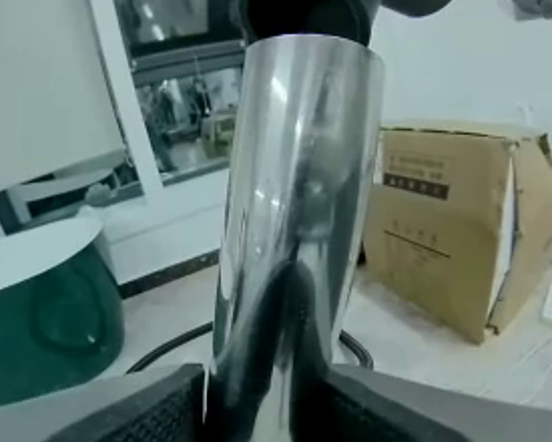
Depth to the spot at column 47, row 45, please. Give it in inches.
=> About 41.7 inches
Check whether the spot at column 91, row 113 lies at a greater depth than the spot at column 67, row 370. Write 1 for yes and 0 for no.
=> 1
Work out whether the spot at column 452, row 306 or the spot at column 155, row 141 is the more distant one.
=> The spot at column 155, row 141
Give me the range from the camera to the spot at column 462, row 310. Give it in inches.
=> About 35.5 inches
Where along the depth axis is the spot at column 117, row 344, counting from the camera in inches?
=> About 43.3 inches
